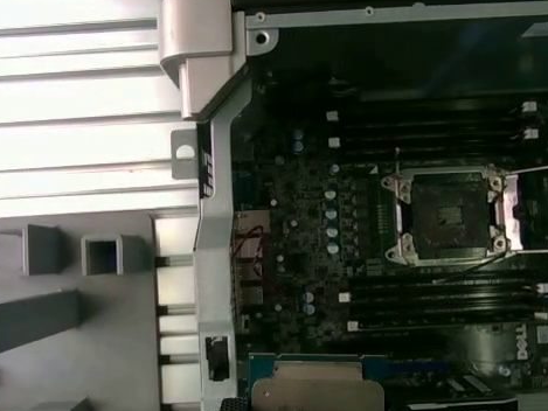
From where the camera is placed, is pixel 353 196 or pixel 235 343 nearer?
pixel 235 343

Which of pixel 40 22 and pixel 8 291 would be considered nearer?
pixel 8 291

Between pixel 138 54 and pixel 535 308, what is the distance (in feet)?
1.237

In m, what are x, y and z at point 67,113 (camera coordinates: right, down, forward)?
(-0.172, -0.076, 0.396)

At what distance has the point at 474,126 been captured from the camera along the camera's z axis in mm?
356

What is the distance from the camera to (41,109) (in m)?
0.397

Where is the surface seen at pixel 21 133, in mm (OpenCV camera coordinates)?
(-211, -60, 396)

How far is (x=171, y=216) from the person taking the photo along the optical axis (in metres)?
0.384

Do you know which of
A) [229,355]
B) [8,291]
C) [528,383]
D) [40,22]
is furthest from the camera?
[40,22]

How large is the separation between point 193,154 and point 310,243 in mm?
152

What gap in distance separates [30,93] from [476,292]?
39.5cm

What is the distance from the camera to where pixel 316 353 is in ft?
1.138

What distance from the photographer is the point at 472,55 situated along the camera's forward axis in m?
0.278

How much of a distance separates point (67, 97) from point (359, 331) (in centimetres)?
30.5

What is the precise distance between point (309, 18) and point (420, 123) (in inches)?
6.83

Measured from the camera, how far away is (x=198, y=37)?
0.712 ft

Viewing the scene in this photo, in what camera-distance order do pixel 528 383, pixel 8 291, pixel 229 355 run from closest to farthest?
1. pixel 229 355
2. pixel 528 383
3. pixel 8 291

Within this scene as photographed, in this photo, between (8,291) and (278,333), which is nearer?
(278,333)

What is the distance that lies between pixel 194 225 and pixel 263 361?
0.232 m

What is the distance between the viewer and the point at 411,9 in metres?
0.215

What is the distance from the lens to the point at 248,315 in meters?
0.335

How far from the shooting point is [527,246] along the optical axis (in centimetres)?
34.4

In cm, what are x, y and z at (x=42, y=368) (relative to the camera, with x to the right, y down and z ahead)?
(-18.6, 13.1, 36.9)
